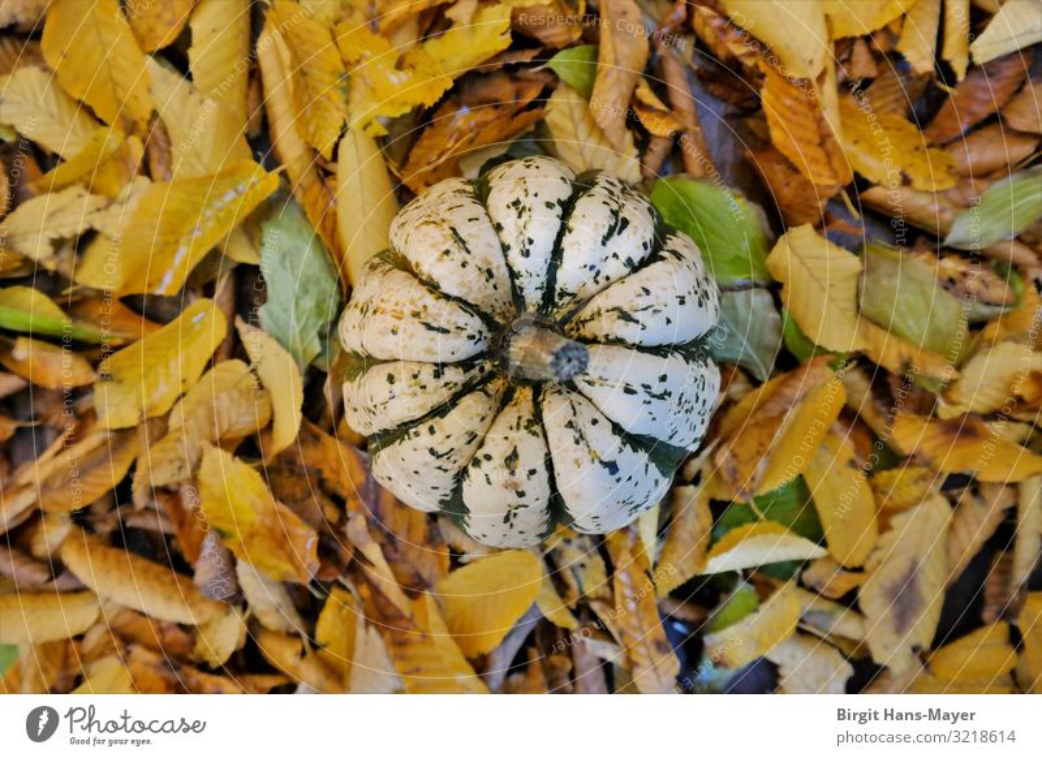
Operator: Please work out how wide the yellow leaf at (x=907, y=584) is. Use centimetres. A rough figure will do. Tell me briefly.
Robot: Edge to edge, the yellow leaf at (x=907, y=584) spans 3 centimeters.
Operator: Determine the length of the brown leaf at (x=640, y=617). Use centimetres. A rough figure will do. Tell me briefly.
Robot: The longest visible dimension of the brown leaf at (x=640, y=617) is 7 centimeters.
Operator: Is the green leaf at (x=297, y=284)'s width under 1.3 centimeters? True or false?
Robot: false
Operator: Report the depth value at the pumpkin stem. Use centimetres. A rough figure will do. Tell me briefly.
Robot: From the viewpoint of this photo, the pumpkin stem is 33 centimeters away.
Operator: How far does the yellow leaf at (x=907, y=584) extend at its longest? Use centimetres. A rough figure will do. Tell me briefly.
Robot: Taking its longest dimension, the yellow leaf at (x=907, y=584) measures about 7 centimeters.
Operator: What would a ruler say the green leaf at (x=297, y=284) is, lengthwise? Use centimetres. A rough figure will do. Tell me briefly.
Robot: The length of the green leaf at (x=297, y=284) is about 7 centimeters.
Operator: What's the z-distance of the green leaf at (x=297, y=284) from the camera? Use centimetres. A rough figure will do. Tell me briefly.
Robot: The range from the camera to the green leaf at (x=297, y=284) is 40 centimeters.
